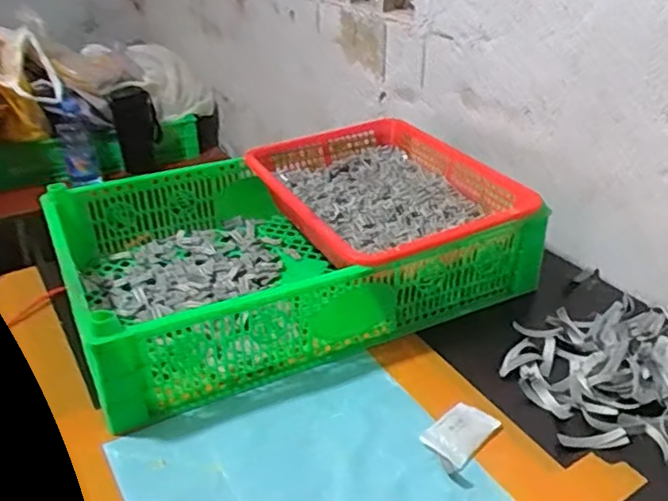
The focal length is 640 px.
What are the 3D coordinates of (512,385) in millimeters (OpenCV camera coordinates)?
(162, 123, 577)

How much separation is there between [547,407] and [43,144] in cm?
119.3

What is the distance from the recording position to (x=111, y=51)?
1504 millimetres

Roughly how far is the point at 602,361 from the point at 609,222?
192 millimetres

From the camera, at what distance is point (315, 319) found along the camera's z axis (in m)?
0.585

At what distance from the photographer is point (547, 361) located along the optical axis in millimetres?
599

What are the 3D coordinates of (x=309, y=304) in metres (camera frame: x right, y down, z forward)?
(-0.022, 0.048, 0.571)

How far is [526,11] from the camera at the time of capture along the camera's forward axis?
0.730m

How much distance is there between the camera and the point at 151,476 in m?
0.478

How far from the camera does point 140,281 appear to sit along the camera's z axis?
667mm

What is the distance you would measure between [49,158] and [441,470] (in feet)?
3.863

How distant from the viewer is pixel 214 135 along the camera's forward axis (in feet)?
5.196

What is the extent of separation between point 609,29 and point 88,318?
1.869 feet

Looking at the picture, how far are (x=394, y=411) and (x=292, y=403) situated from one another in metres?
0.089

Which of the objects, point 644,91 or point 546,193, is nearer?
point 644,91

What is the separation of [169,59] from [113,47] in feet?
0.455

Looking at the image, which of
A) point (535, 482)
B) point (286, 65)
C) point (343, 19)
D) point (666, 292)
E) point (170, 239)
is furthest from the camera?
point (286, 65)

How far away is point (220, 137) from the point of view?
161.6 centimetres

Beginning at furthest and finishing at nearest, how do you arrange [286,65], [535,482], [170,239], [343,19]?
[286,65] > [343,19] > [170,239] > [535,482]

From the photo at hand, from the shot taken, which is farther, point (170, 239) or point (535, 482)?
point (170, 239)

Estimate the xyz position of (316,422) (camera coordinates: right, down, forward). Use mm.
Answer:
(-15, 144, 533)

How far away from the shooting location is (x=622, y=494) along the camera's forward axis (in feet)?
1.558

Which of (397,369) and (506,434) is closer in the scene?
(506,434)
